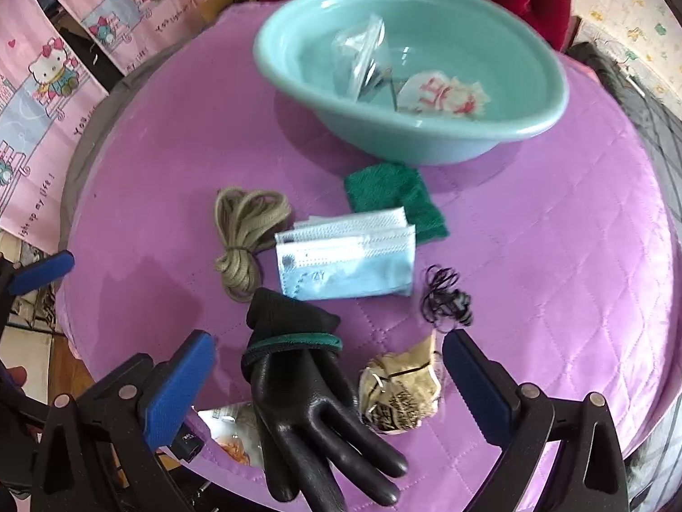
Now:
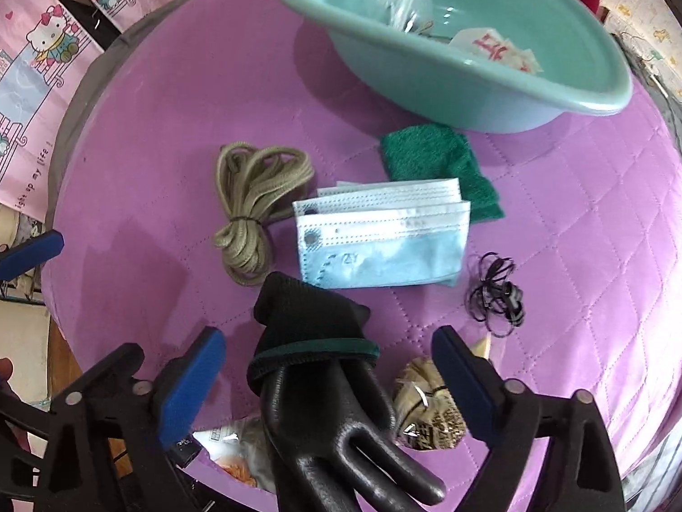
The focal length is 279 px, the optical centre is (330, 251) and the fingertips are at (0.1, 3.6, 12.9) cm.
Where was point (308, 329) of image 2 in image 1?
[286, 328]
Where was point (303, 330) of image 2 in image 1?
[282, 328]
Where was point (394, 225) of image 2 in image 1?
[353, 248]
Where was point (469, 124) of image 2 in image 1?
[419, 161]
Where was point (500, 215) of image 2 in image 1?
[446, 234]
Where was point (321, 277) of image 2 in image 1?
[297, 291]
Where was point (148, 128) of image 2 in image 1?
[153, 171]
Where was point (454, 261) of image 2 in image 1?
[405, 274]
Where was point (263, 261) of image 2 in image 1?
[253, 281]
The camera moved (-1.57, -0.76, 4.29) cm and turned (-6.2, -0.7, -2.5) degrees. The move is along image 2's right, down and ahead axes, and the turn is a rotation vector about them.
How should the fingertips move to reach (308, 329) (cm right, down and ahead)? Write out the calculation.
Match in image 1: (286, 328)
Lens distortion: small
Without the rotation = (286, 328) rotated by (6.2, 0.7, 2.5) degrees = (288, 294)
Disparity in y = 294 - 329 = -35 px
Pixels from centre = 294 - 251 = 43 px
Depth = (focal length * move down - pixels from centre * move ahead) / disparity = (279 * (-0.76) - 43 * 4.29) / (-35) = (-212.04 - 184.47) / (-35) = -396.51 / (-35) = 11.3 cm
Right of the camera = (x - centre x) * depth / focal length = (308 - 330) * 11.3 / 279 = -0.9 cm
Down from the camera = (y - centre y) * depth / focal length = (329 - 251) * 11.3 / 279 = 3.2 cm
Offset = (right, down, depth) - fingertips = (-0.9, 3.2, 11.3) - (0.1, 3.6, 12.9) = (-1.0, -0.4, -1.6) cm
Between the fingers? yes
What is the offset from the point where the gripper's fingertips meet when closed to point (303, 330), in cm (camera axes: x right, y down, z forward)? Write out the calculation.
Match in image 1: (282, 328)
Lens distortion: small
Without the rotation = (282, 328) rotated by (6.2, 0.7, 2.5) degrees = (284, 294)
Disparity in y = 294 - 330 = -36 px
Pixels from centre = 294 - 251 = 43 px
Depth = (focal length * move down - pixels from centre * move ahead) / disparity = (279 * (-0.76) - 43 * 4.29) / (-36) = (-212.04 - 184.47) / (-36) = -396.51 / (-36) = 11.0 cm
Right of the camera = (x - centre x) * depth / focal length = (303 - 330) * 11.0 / 279 = -1.1 cm
Down from the camera = (y - centre y) * depth / focal length = (330 - 251) * 11.0 / 279 = 3.1 cm
Offset = (right, down, depth) - fingertips = (-1.1, 3.1, 11.0) - (0.1, 3.6, 12.9) = (-1.2, -0.5, -1.9) cm
Between the fingers? yes
